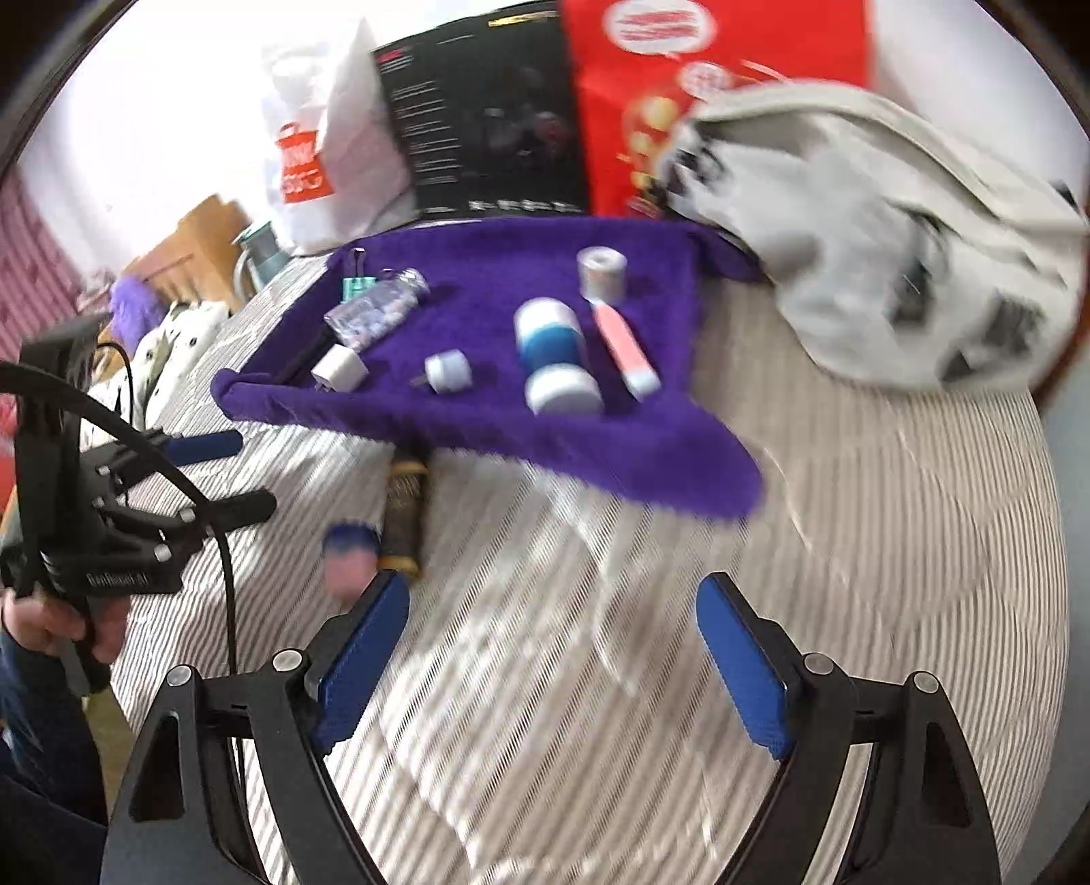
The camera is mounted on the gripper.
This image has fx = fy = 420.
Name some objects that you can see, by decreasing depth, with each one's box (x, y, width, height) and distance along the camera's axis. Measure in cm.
1. clear plastic bottle: [325, 268, 105, 85]; 27.9 cm
2. white tape roll: [311, 344, 58, 49]; 25.6 cm
3. white tape roll: [577, 246, 50, 58]; 25.6 cm
4. white tape roll: [424, 350, 49, 43]; 23.8 cm
5. pink plastic tool: [591, 301, 70, 100]; 22.2 cm
6. black cylindrical tube: [378, 448, 51, 133]; 19.5 cm
7. purple towel: [212, 217, 550, 302]; 17.6 cm

